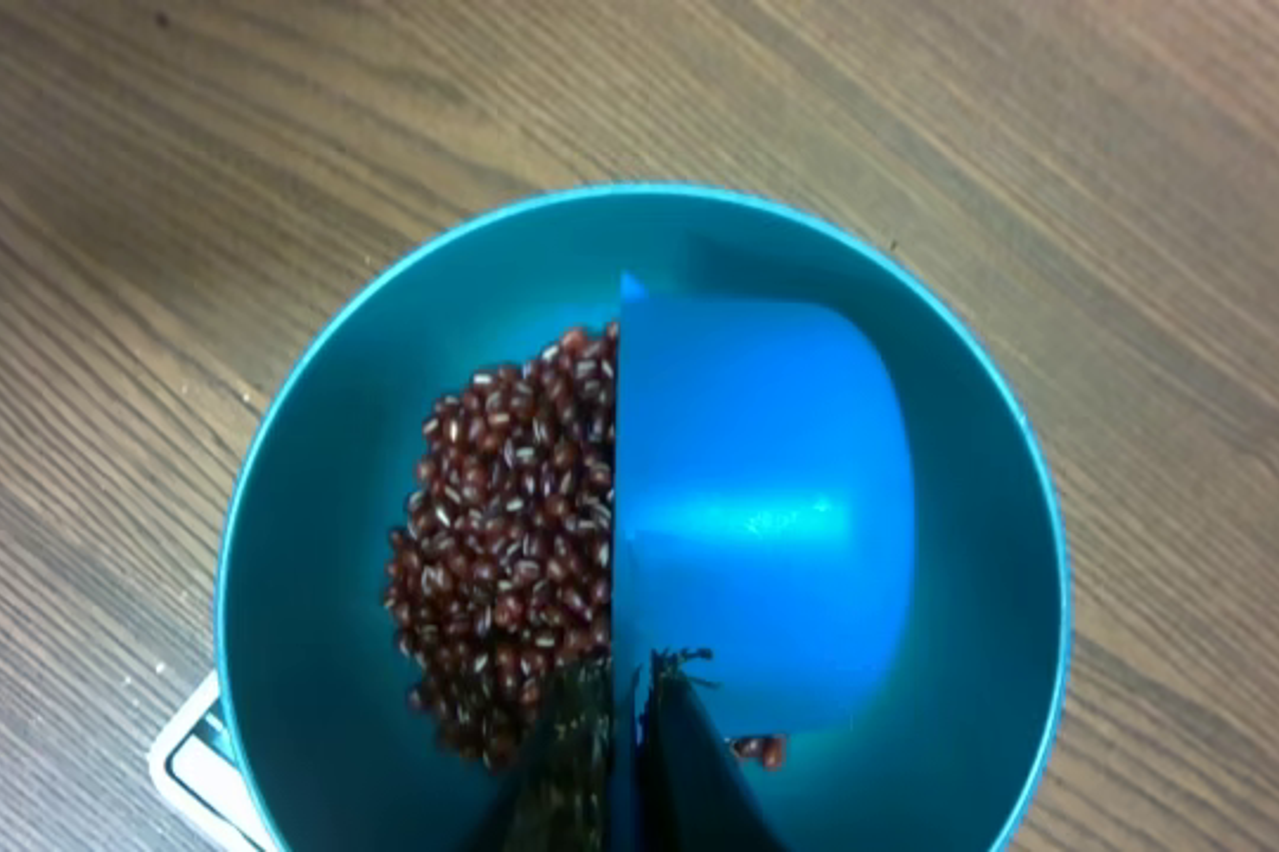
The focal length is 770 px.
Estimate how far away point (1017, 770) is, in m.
0.154
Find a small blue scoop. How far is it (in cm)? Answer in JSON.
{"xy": [761, 576], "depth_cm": 11.4}
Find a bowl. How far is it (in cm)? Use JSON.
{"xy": [910, 779], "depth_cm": 17.7}
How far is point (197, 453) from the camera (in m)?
0.243
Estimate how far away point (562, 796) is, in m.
0.061
